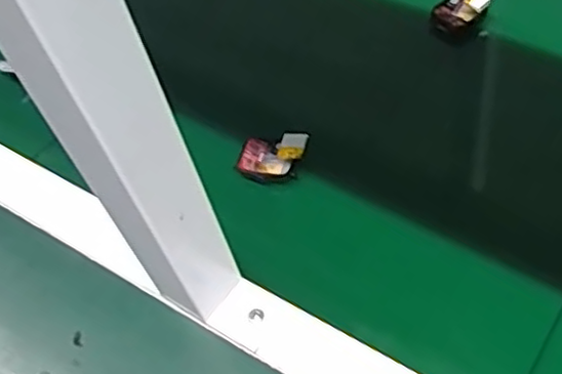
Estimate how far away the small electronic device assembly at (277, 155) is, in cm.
51.4
